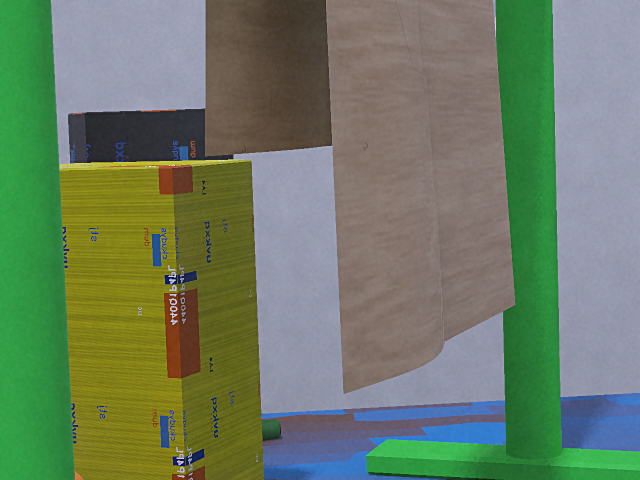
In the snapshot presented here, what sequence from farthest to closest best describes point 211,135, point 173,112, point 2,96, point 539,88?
point 173,112
point 539,88
point 211,135
point 2,96

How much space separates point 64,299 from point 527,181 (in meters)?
0.43

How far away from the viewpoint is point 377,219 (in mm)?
394

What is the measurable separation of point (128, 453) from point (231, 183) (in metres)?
0.12

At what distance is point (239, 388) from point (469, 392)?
2.53 m

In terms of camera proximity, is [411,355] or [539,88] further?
[539,88]

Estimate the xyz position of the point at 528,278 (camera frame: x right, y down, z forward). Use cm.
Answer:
(9.7, 1.8, 66.3)

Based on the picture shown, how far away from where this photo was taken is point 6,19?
239 millimetres

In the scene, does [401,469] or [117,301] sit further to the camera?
[401,469]

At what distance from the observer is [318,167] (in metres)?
3.10

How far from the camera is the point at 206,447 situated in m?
0.56

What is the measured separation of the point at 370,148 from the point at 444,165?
7.4 cm

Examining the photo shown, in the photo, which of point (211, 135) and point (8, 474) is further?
point (211, 135)

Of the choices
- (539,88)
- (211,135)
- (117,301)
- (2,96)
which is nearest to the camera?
(2,96)

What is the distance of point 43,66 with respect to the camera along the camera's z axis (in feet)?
0.81

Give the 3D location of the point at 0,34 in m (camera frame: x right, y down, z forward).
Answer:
(-0.054, -0.034, 0.239)

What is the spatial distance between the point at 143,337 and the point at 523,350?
0.20m

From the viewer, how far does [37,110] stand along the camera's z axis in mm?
244

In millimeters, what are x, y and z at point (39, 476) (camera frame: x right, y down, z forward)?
(-49, 41, 247)

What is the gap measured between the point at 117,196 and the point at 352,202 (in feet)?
0.62

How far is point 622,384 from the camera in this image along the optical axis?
300.7 cm

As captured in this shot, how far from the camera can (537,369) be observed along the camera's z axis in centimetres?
66.6

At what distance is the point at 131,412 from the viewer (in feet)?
1.82
